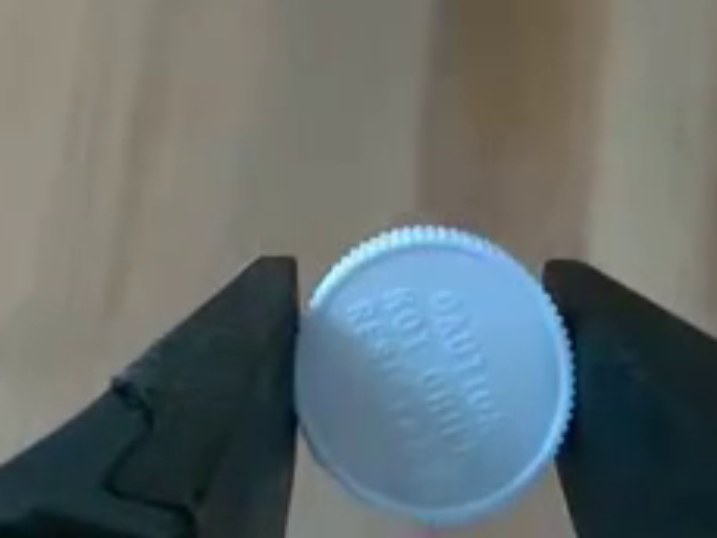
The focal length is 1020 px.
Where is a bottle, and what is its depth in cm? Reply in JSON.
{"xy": [430, 367], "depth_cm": 9.2}
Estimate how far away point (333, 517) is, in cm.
23.0
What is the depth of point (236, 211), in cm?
24.8
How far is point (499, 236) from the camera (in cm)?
24.2
